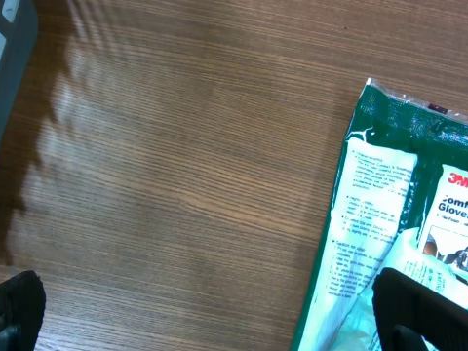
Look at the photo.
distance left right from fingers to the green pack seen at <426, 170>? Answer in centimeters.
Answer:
Right by 16.2 cm
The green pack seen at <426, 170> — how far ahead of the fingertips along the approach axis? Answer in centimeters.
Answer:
Around 13.9 cm
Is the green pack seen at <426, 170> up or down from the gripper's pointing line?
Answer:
Down
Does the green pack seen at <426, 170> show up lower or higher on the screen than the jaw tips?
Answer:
Higher
